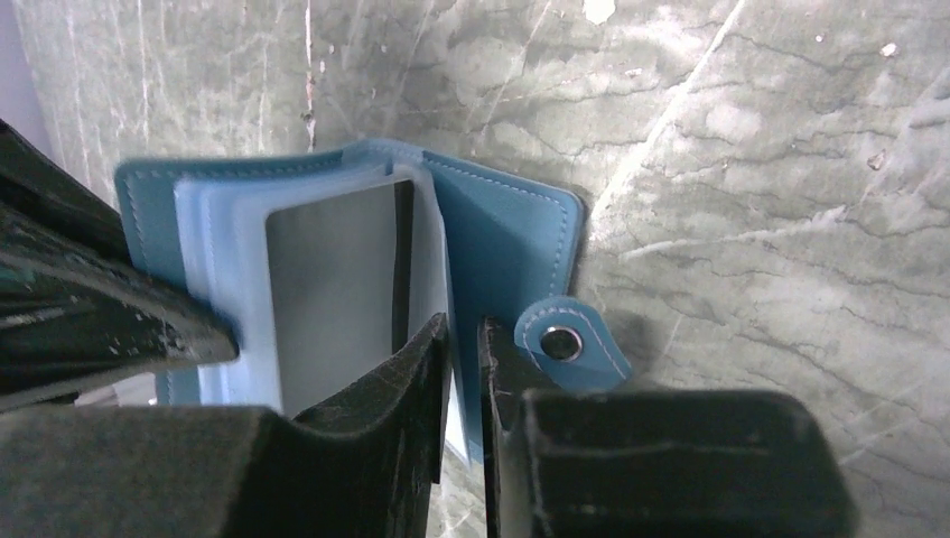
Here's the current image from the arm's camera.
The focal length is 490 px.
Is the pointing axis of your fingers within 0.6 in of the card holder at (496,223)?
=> No.
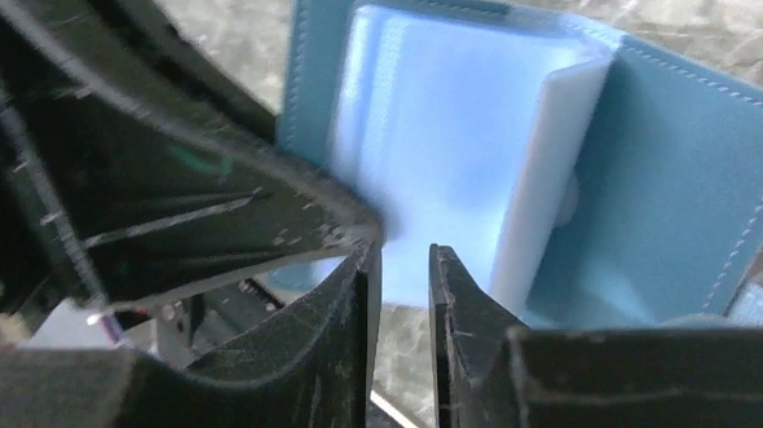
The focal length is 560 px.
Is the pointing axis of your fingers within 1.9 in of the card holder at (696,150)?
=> No.
